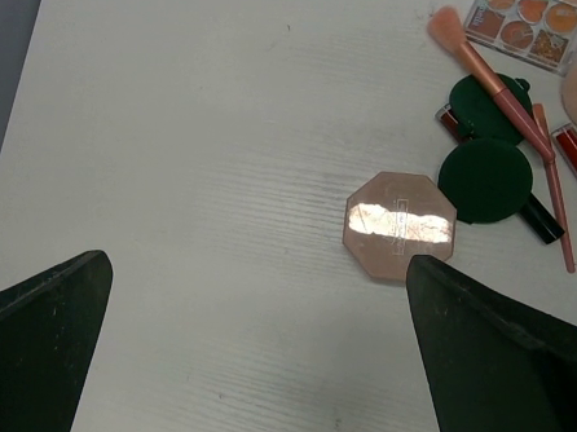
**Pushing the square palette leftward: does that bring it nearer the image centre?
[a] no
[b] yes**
b

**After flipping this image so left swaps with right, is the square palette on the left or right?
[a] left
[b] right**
a

